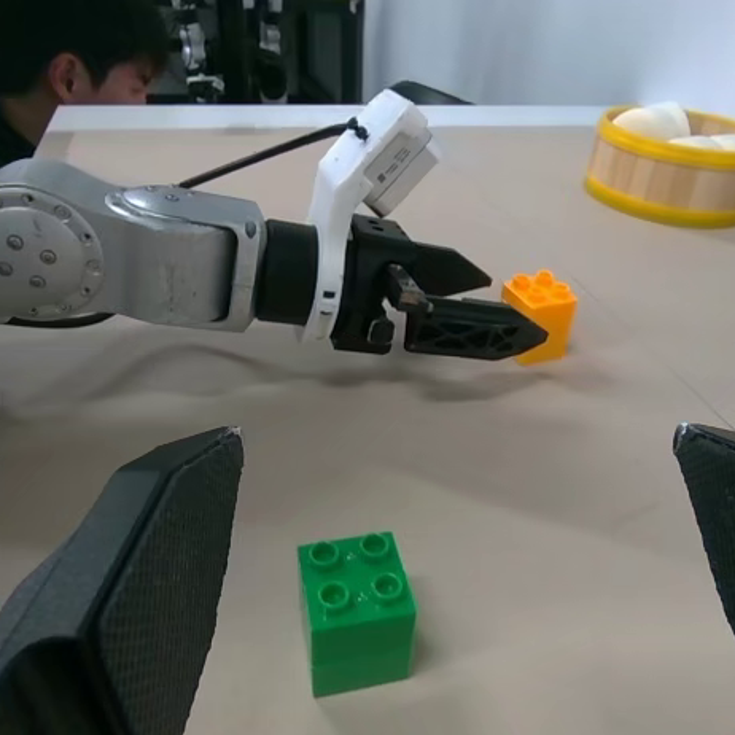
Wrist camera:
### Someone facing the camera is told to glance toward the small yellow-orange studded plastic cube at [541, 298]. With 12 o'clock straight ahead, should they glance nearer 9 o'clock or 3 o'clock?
9 o'clock

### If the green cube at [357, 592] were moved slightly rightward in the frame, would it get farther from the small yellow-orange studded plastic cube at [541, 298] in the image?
no

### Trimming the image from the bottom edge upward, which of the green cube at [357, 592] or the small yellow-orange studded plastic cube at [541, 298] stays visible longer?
the small yellow-orange studded plastic cube

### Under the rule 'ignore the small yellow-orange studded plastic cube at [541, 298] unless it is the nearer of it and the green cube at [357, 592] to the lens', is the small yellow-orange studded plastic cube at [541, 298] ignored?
yes

